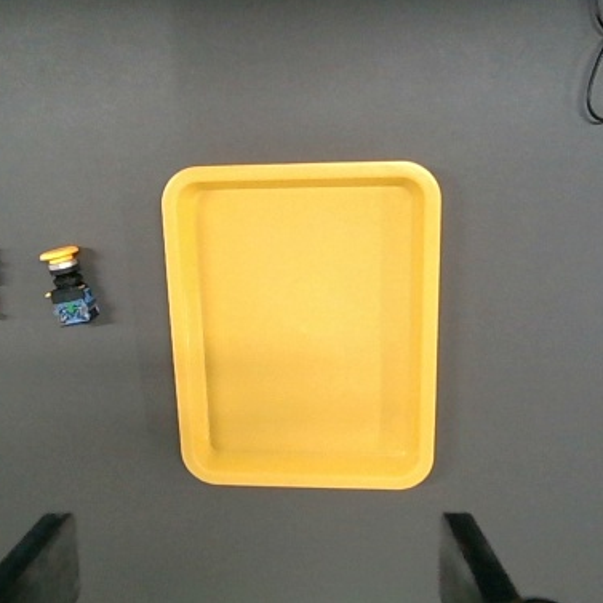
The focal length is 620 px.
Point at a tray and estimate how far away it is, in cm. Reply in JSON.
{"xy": [303, 266], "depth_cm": 62.5}
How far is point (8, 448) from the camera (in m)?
0.718
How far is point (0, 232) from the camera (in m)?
0.658
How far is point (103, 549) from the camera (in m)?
0.735
